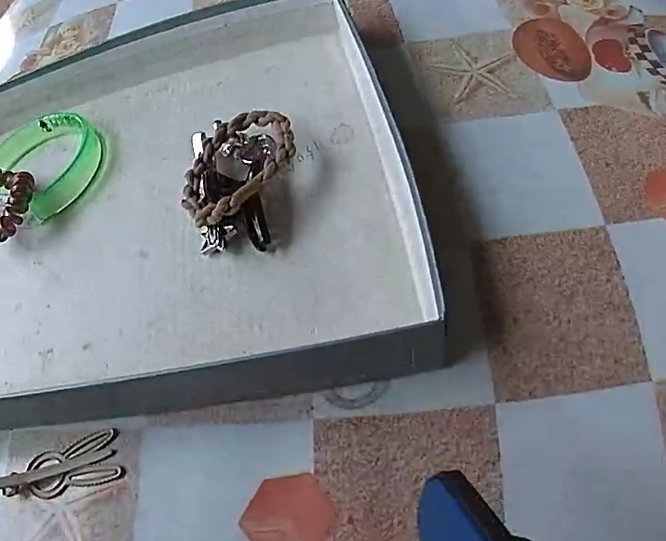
What distance is there between pixel 101,373 and pixel 441,439? Measure in centimetres.

13.4

Does the gap between the lens and pixel 248,477 exceed 10 cm? Reply YES or NO.

YES

Could you check which is nearer to the camera, pixel 40,107 or pixel 293,520?

pixel 293,520

Need depth of pixel 101,373 from the camera. Measure in centimetres.

21.4

So how far away from us is pixel 35,437 in this picture? Measure in centimetres.

20.4

Looking at this photo, what's the depth of pixel 441,439? Measure in centimetres.

18.6

From this vantage point, how far off is pixel 59,198? Measure in centimetres.

26.1

Calculate the distance from pixel 293,520 to pixel 59,198. Measure in centimetres.

19.2

